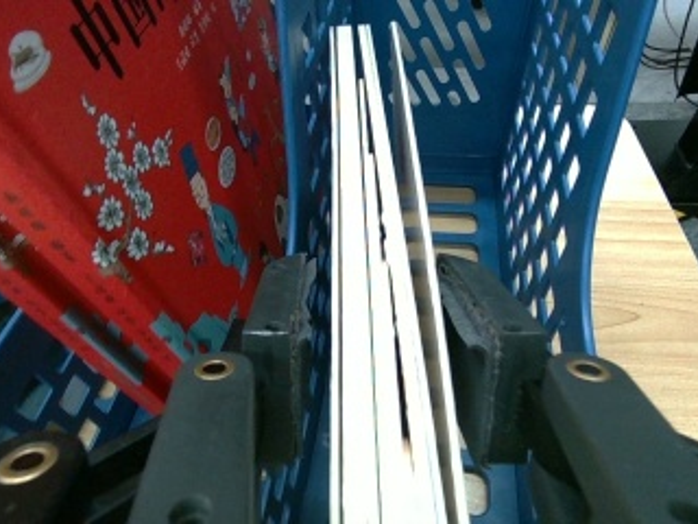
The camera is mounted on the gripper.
1. Work out how far pixel column 535, row 256 is from pixel column 544, row 217. Use centimeters.
roughly 1.6 centimetres
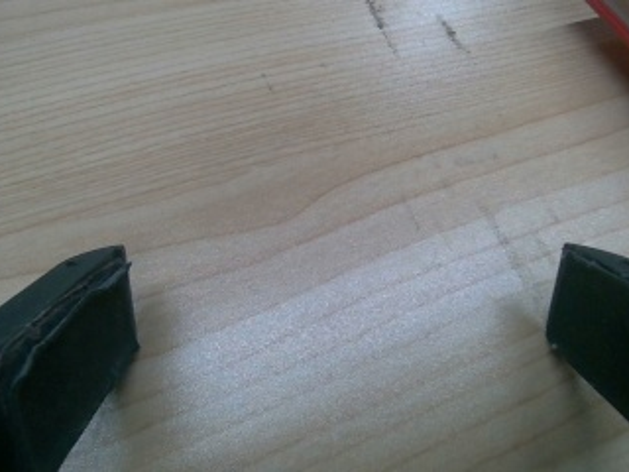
2. Work out how far pixel column 73, row 75 is from pixel column 628, row 77. Use centimeters.
roughly 17.3 centimetres
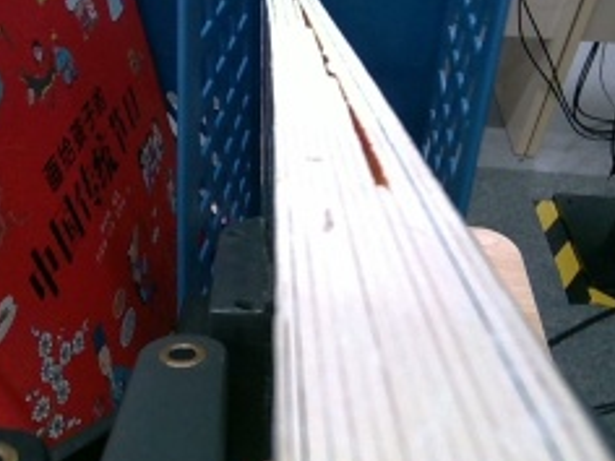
3. Work out how far pixel column 256, row 110 is from pixel column 527, row 227. Use centimeters.
roughly 123.3 centimetres
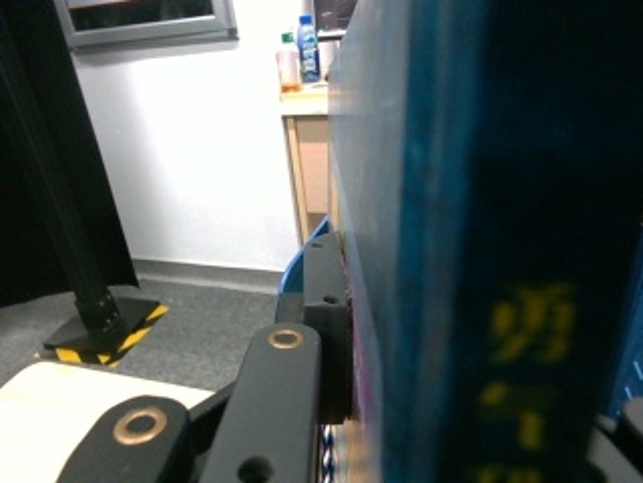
4. Work out how far pixel column 99, row 306 is from pixel column 109, row 290. Use centimeters.
roughly 7.2 centimetres
